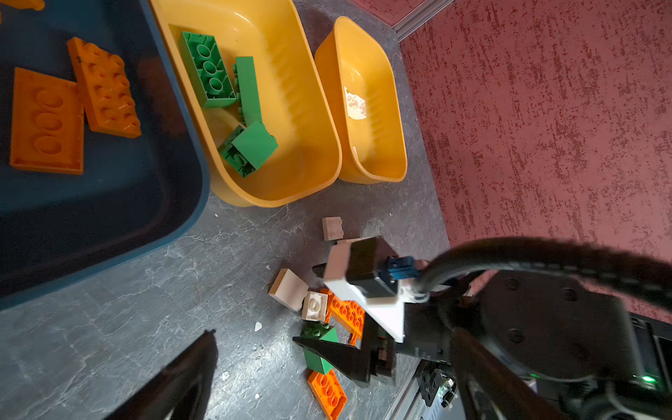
Prompt: Along the approach vector, what's the offset from the TCP to the small green brick located at (250, 145)? Reply in plain English.
Response: About 0.162 m along the axis.

Prompt: wrist cam: the small green brick located at (250, 145) above or below the jaws' center line, how far
Reply in plain English.
Response: Around 0.037 m up, I think.

Prompt: does the gripper need to shift left to line up with the small green brick located at (250, 145)
(yes/no)
Response: Yes.

